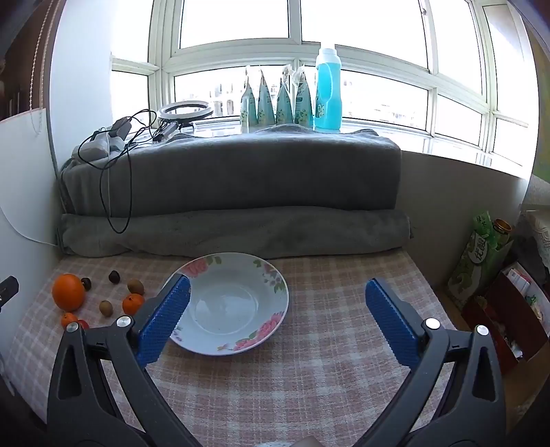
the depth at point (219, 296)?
roughly 11.4 inches
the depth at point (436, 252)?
roughly 18.6 inches
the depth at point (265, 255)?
roughly 14.5 inches
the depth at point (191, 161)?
roughly 13.5 inches
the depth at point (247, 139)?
roughly 13.4 inches
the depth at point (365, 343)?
roughly 8.5 inches
